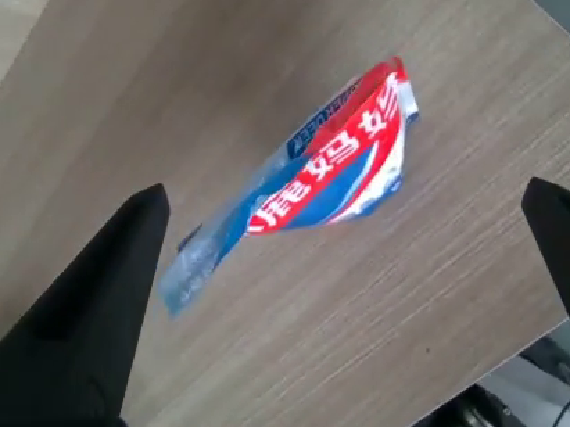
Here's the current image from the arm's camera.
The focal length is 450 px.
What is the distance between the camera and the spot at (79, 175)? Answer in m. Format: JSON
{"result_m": 0.447}
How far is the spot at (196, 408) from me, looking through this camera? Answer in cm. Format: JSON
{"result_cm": 41.7}
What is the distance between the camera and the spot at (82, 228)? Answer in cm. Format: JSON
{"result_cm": 45.1}
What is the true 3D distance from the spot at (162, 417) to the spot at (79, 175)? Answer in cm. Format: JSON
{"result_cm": 24.6}
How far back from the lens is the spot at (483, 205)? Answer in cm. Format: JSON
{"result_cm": 30.8}
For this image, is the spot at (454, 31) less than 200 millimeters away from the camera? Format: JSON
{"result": false}
